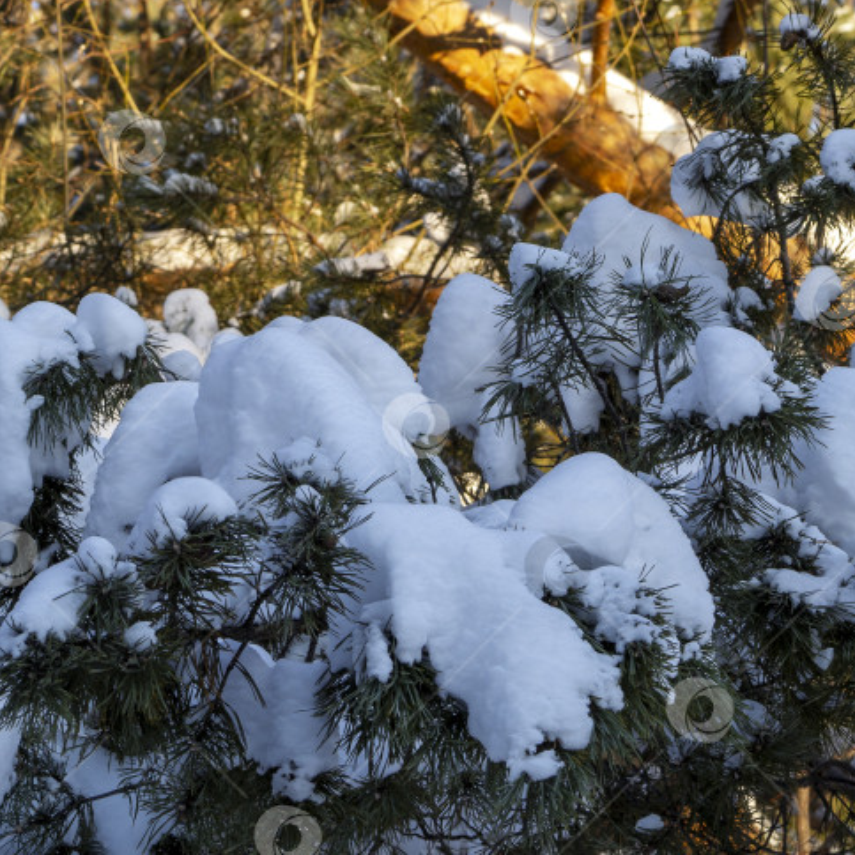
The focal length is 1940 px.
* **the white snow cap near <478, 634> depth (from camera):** 1518 mm
